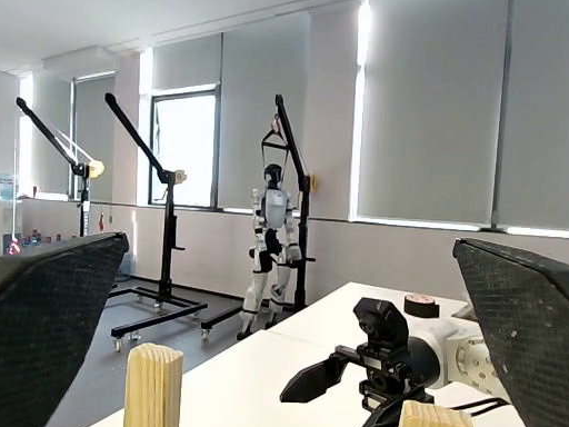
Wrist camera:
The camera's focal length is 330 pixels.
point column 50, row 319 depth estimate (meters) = 0.067
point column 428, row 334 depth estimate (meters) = 0.367
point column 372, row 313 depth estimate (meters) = 0.328
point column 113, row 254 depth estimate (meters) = 0.091
